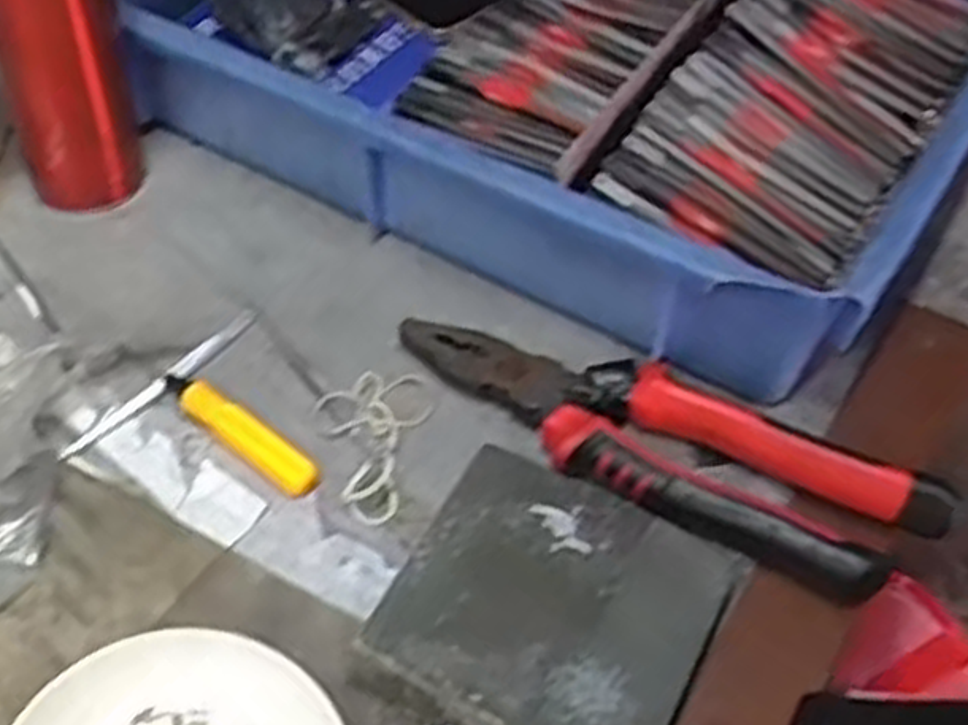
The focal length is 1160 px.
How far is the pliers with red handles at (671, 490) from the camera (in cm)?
46.9
